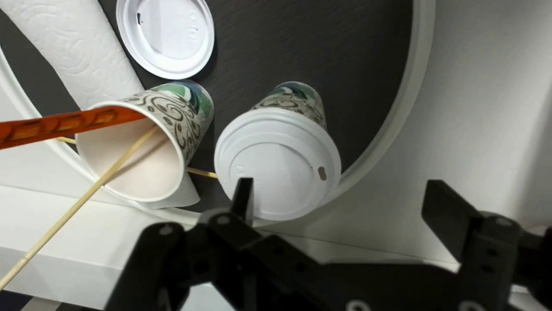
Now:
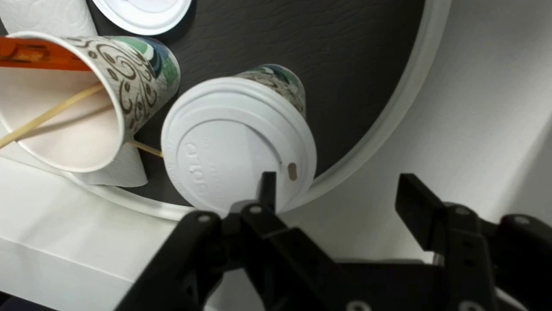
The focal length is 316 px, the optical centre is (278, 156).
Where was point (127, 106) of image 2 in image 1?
[182, 143]
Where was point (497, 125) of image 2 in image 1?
[502, 96]
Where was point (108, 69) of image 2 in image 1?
[163, 117]
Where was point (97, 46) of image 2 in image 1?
[151, 100]
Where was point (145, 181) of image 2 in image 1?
[198, 199]
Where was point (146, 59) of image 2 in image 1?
[187, 100]
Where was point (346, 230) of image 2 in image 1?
[380, 213]
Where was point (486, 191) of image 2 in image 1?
[505, 157]
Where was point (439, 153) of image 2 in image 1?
[453, 130]
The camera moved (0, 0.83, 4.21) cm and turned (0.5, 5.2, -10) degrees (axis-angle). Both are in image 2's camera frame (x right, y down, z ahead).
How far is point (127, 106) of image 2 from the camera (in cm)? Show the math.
Match in image 1: (182, 143)
Lens distortion: small
Without the rotation = (182, 143) rotated by (-0.5, -5.2, 10) degrees = (154, 126)
Parallax in x = 154 − 127 = 27 px
Pixels from centre = 154 − 278 = -124 px
Depth = (focal length × move right − pixels from centre × move ahead) ÷ parallax = (316 × 0 − (-124) × 4.21) ÷ 27 = (0 − (-522.04)) ÷ 27 = 522.04 ÷ 27 = 19.3 cm
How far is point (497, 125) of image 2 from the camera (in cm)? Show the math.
Match in image 1: (502, 96)
Lens distortion: small
Without the rotation = (502, 96) rotated by (-0.5, -5.2, 10) degrees = (468, 137)
Parallax in x = 468 − 497 = -29 px
Pixels from centre = 468 − 278 = 190 px
Depth = (focal length × move right − pixels from centre × move ahead) ÷ parallax = (316 × 0 − 190 × 4.21) ÷ (-29) = (0 − 799.9) ÷ (-29) = -799.9 ÷ (-29) = 27.6 cm
